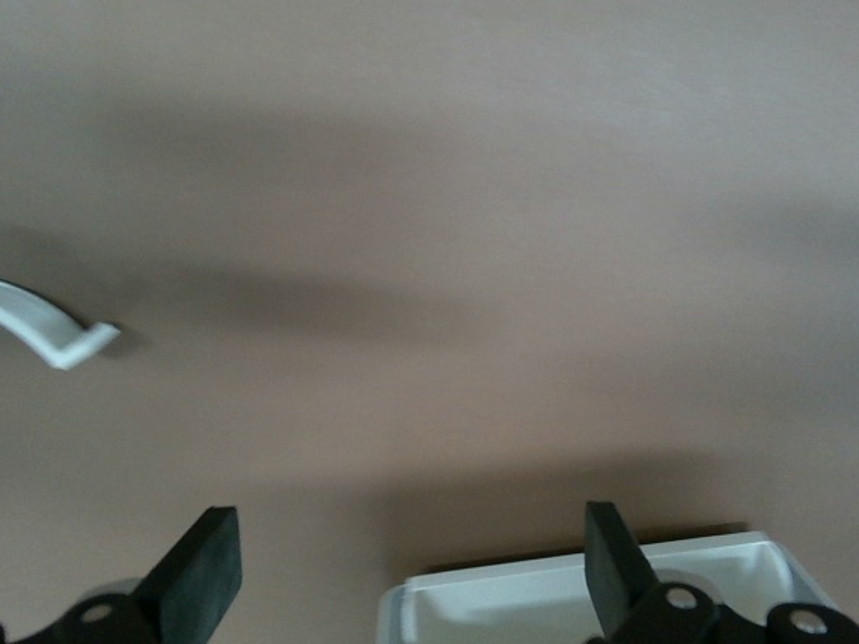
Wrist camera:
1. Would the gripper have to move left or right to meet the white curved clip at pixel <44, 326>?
left
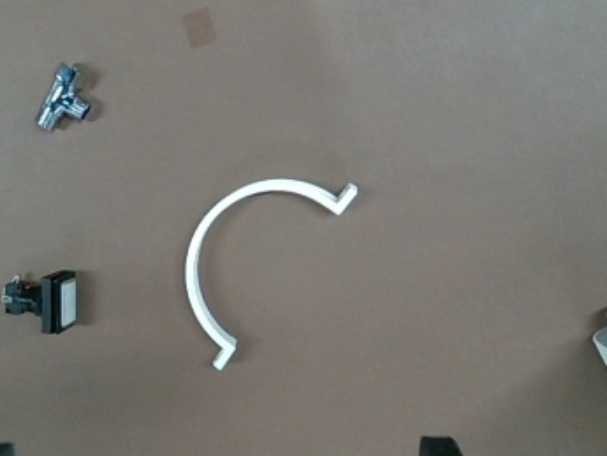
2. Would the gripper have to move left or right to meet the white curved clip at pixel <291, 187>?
right
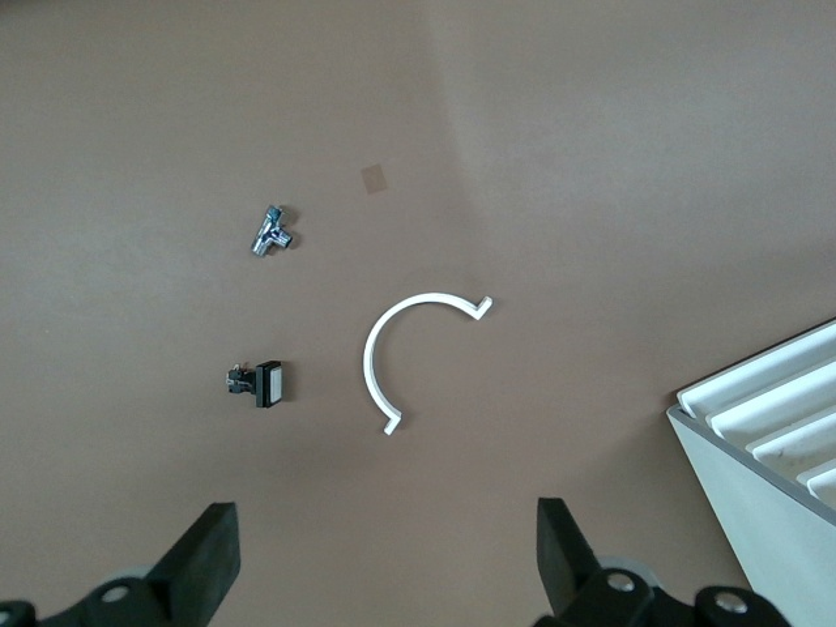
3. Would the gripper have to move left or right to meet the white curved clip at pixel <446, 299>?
right
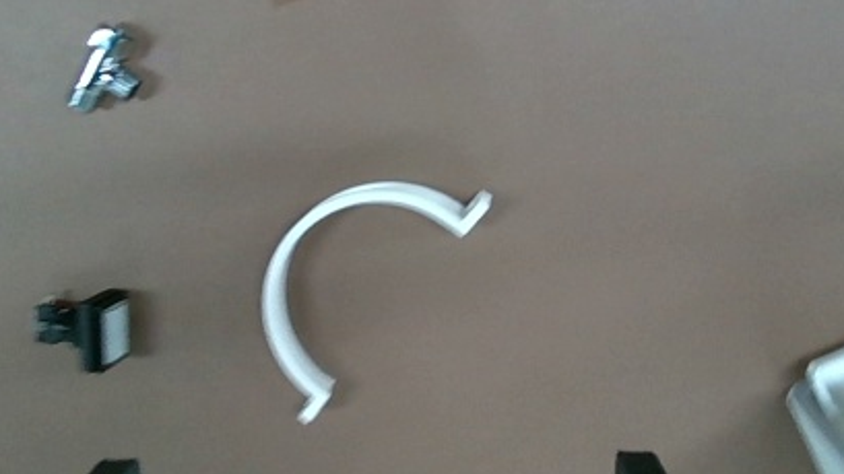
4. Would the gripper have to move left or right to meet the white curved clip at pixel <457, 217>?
right
